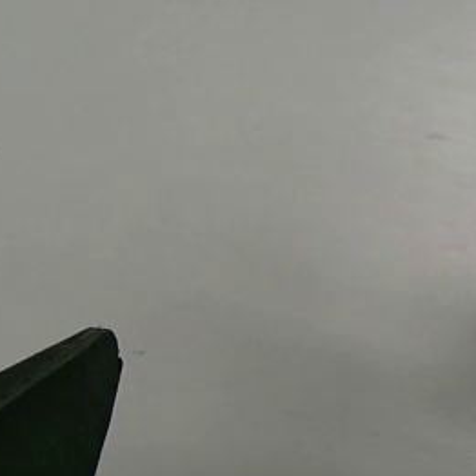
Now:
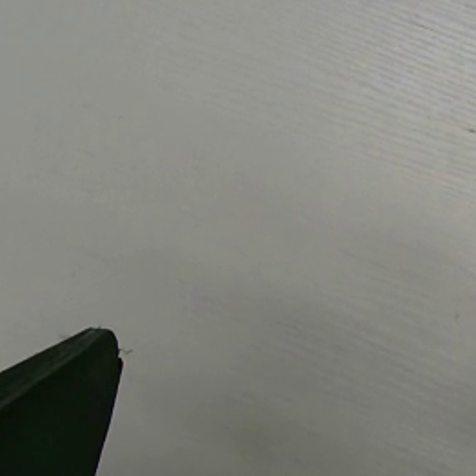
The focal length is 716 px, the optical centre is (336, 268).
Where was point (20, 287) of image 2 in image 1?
[47, 303]
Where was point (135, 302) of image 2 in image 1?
[146, 309]
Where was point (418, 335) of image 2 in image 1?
[396, 321]
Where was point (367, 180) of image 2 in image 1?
[342, 187]
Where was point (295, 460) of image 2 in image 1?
[293, 443]
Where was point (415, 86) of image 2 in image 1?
[378, 102]
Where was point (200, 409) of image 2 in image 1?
[207, 401]
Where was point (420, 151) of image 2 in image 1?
[387, 158]
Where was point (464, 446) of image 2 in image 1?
[445, 420]
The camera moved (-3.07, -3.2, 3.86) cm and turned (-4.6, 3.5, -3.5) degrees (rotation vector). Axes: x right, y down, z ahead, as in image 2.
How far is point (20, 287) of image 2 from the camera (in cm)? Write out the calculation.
Same point in image 1: (47, 303)
Lens distortion: small
Corrected for the turn = (47, 303) rotated by (4.6, -3.5, 3.5) degrees = (-5, 226)
Disparity in y = 226 - 287 = -61 px
Pixels from centre = 226 - 268 = -42 px
Depth = (focal length * move down - pixels from centre * move ahead) / disparity = (716 * (-3.2) - (-42) * 3.86) / (-61) = (-2291.2 - (-162.12)) / (-61) = -2129.08 / (-61) = 34.9 cm
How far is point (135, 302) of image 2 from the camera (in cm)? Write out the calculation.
Same point in image 1: (146, 309)
Lens distortion: small
Corrected for the turn = (146, 309) rotated by (4.6, -3.5, 3.5) degrees = (98, 238)
Disparity in y = 238 - 302 = -64 px
Pixels from centre = 238 - 268 = -30 px
Depth = (focal length * move down - pixels from centre * move ahead) / disparity = (716 * (-3.2) - (-30) * 3.86) / (-64) = (-2291.2 - (-115.8)) / (-64) = -2175.4 / (-64) = 34.0 cm
